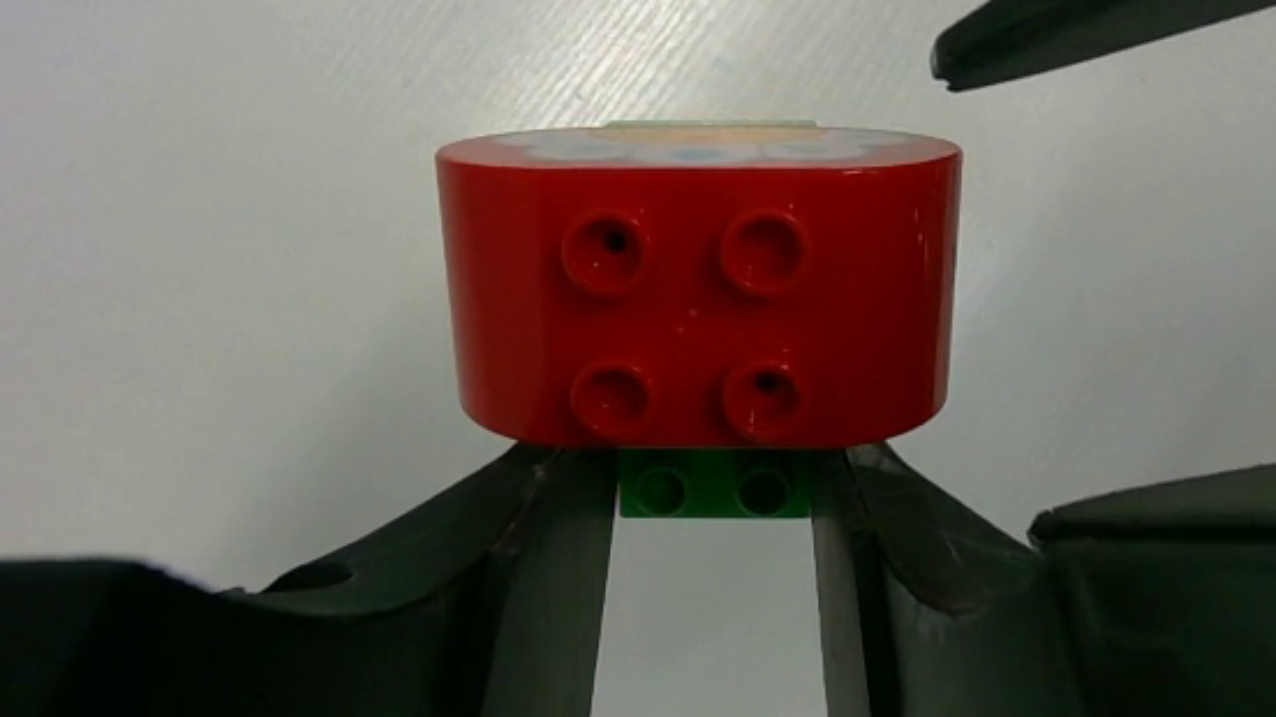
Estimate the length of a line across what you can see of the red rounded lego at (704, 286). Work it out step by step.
Physical size ≈ 5.9 cm
Edge pixels: (449, 286), (953, 286)
Size in the image = 953 - 449 = 504 px
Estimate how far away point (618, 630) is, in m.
0.328
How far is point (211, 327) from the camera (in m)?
0.286
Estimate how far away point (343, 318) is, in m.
0.297
